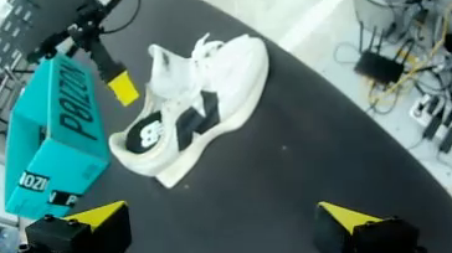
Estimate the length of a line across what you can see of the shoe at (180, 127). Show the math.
True size ≈ 24.2 cm
Edges: (158, 179), (218, 41)
Size in the image = √((218 − 158)² + (179 − 41)²) = 150 px
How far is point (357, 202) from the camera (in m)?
0.275
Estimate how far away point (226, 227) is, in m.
0.342
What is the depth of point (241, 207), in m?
0.347
